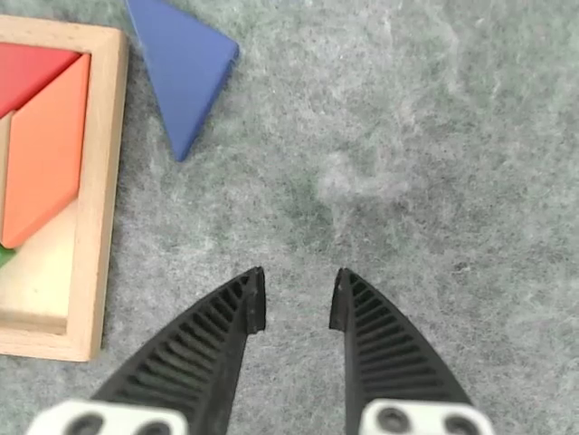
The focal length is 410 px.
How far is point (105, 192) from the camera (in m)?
0.150
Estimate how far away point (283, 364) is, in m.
0.161
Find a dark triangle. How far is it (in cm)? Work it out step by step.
Location: (181, 62)
Opposite edges: (150, 81), (238, 53)
Size in the image = sqrt((238 - 150)^2 + (81 - 53)^2) = 92 px
True size: about 3.4 cm
Distance = focal length * true size / size in the image = 410 * 3.4 / 92 = 15.2 cm
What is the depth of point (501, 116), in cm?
15.6
